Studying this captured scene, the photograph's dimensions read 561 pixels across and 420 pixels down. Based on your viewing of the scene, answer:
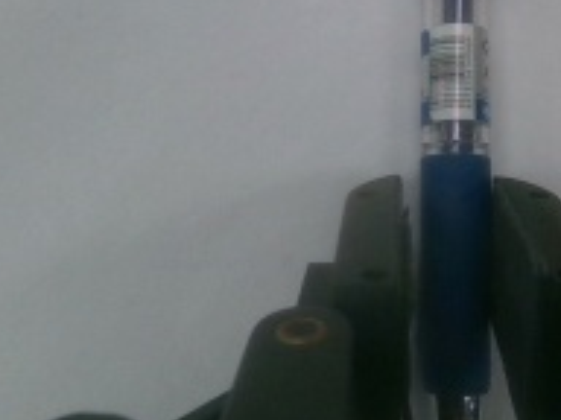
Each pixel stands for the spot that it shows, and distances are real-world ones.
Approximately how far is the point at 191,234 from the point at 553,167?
65mm

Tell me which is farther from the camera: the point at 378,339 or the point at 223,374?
the point at 223,374

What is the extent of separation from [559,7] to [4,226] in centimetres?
10.6

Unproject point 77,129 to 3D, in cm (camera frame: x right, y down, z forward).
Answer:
(-3.4, -1.4, 11.6)

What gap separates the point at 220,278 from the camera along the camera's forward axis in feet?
0.366

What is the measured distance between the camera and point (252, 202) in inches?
4.41

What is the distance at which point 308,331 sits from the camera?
70mm

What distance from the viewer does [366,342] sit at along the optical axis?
0.235 ft

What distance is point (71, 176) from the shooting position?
0.115 m

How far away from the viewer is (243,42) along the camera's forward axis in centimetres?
11.4

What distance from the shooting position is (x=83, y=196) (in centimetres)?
11.5

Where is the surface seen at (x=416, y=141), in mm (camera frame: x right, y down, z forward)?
(24, -12, 110)

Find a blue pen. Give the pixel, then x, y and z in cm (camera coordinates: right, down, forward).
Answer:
(454, 132), at (2.5, -1.1, 8.7)

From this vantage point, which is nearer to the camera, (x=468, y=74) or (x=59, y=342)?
(x=468, y=74)

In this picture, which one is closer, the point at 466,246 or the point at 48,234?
the point at 466,246

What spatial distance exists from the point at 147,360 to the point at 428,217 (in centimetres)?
5.5

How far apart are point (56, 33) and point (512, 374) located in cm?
9.5

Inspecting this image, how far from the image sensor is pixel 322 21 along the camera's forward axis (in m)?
0.113
